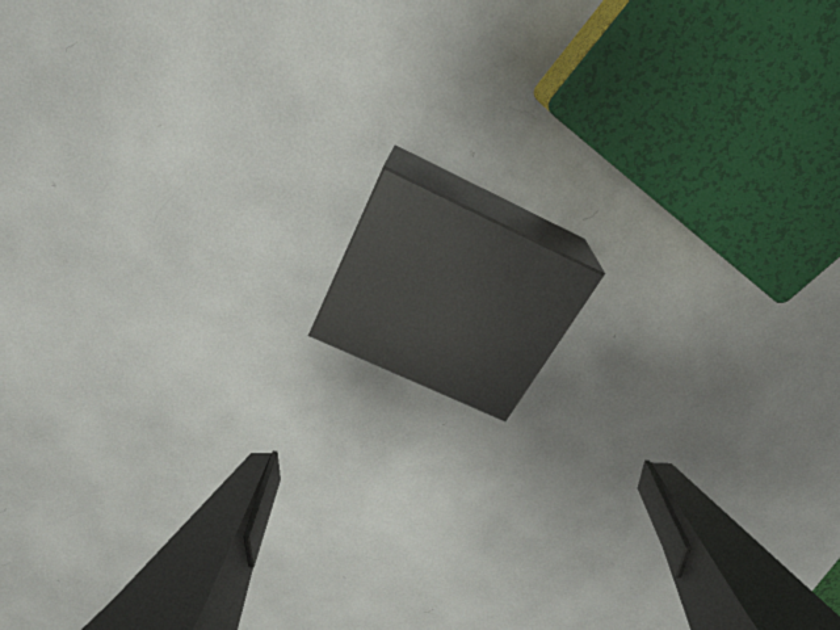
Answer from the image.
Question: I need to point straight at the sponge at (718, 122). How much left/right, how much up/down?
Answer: Right 6.5 centimeters, then up 6.6 centimeters

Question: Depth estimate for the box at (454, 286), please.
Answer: 18.1 centimeters

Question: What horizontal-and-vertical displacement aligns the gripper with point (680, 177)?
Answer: Right 5.8 centimeters, then up 5.2 centimeters

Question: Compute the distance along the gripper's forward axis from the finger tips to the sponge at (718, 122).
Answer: 5.3 centimeters

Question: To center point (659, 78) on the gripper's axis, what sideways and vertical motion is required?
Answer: Right 4.9 centimeters, then up 7.6 centimeters

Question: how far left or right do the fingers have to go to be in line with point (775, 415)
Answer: Right 12.9 centimeters

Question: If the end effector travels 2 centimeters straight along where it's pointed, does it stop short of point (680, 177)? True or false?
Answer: True

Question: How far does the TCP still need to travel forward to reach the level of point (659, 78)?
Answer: 5.5 centimeters

